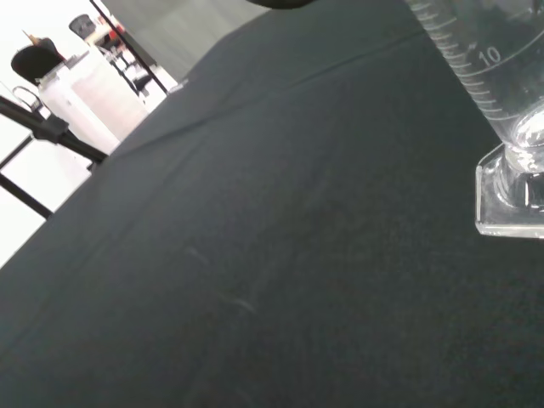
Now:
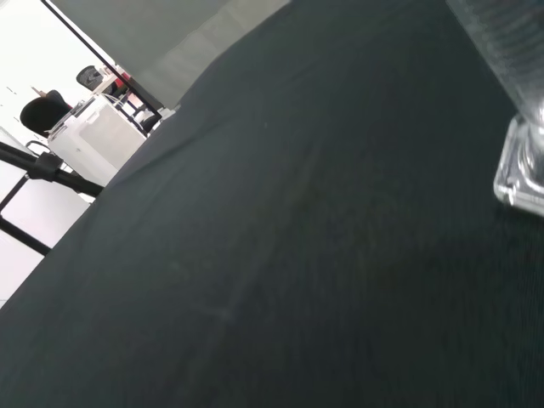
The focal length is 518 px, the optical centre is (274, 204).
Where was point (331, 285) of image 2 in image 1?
[344, 294]
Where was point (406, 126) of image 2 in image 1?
[418, 153]
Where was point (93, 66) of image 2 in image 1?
[86, 15]
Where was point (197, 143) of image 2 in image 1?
[208, 127]
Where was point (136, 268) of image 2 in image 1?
[150, 247]
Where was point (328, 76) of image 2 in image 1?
[344, 83]
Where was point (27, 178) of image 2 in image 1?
[32, 138]
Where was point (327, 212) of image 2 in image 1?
[341, 224]
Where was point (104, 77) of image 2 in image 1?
[97, 27]
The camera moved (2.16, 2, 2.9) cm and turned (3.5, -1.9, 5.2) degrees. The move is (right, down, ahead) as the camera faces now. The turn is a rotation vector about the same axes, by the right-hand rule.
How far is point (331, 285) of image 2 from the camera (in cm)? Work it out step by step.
Same point in image 1: (344, 294)
Lens distortion: small
With the camera's turn undone = (344, 294) rotated by (-3.5, 1.9, -5.2) degrees = (372, 320)
Shift in x = 372 - 331 = 41 px
Pixels from centre = 372 - 274 = 98 px
Depth = (focal length × move right - pixels from centre × move ahead) / shift = (518 × 2.16 - 98 × 2.9) / 41 = (1118.88 - 284.2) / 41 = 834.68 / 41 = 20.4 cm
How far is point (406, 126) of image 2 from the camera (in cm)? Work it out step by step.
Same point in image 1: (418, 153)
Lens distortion: small
With the camera's turn undone = (418, 153) rotated by (-3.5, 1.9, -5.2) degrees = (432, 171)
Shift in y = 171 - 126 = 45 px
Pixels from centre = 171 - 204 = -33 px
Depth = (focal length × move down - pixels from centre × move ahead) / shift = (518 × 2 - (-33) × 2.9) / 45 = (1036 - (-95.7)) / 45 = 1131.7 / 45 = 25.1 cm
